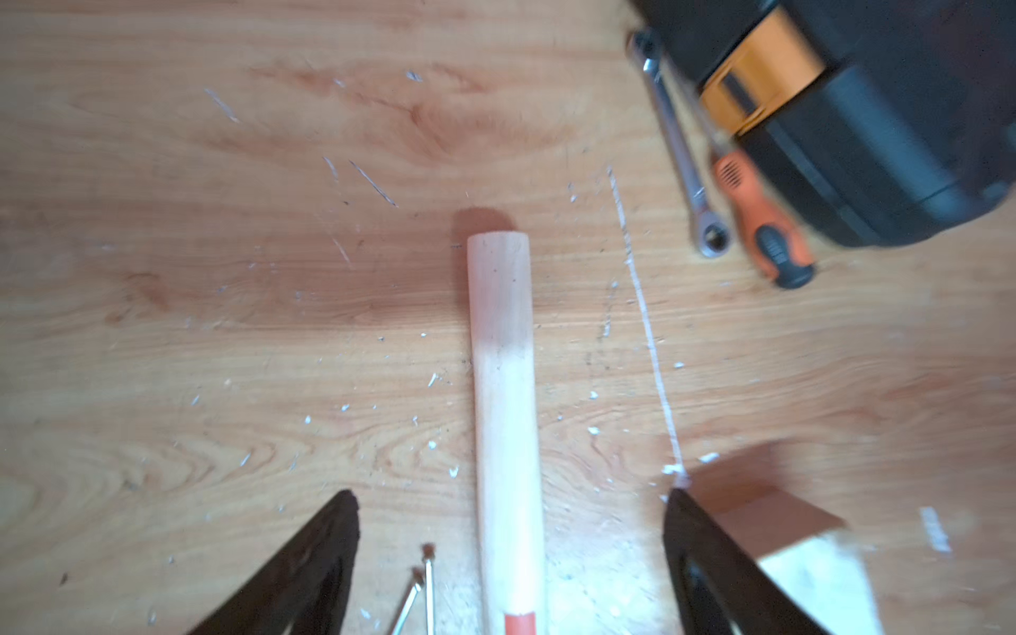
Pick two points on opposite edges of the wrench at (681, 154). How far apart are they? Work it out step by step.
Real span ~ 14.0 cm
Opposite edges: (638, 32), (718, 256)
Apparent span = sqrt((718 - 638)**2 + (256 - 32)**2) = 238 px
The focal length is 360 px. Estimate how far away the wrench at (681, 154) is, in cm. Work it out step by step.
Distance from the camera = focal length * real span / apparent span = 360 * 14.0 / 238 = 21.2 cm
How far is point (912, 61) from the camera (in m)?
0.167
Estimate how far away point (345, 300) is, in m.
0.191
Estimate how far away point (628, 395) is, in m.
0.205
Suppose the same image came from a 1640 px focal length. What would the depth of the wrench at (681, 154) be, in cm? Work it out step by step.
Distance from the camera = focal length * real span / apparent span = 1640 * 14.0 / 238 = 96.5 cm
